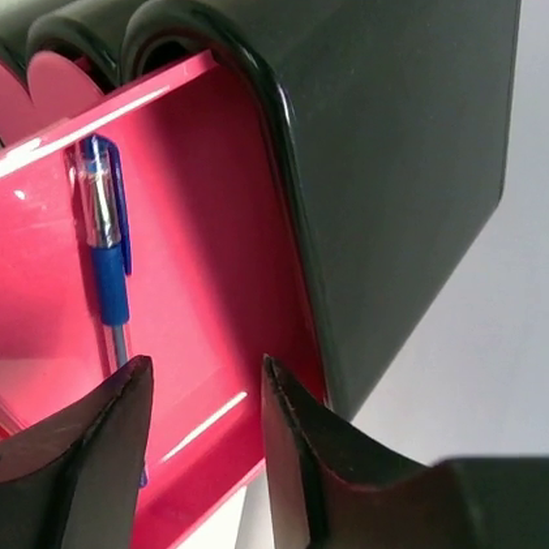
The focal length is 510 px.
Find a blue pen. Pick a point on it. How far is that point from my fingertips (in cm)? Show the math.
Where the fingertips would meet: pixel (205, 368), depth ≈ 14.9 cm
Blue pen: pixel (101, 170), depth ≈ 14.7 cm
Forward = object depth - fingertip depth = 14.7 - 14.9 = -0.2 cm
Right of the fingertips ≈ -3.0 cm
Down from the fingertips ≈ -5.7 cm
Distance = sqrt(forward^2 + right^2 + down^2) = sqrt((-0.2)^2 + (-3.0)^2 + (-5.7)^2) = 6.4 cm
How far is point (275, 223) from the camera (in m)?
0.169
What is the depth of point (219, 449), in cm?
23.6
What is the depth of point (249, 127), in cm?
14.8
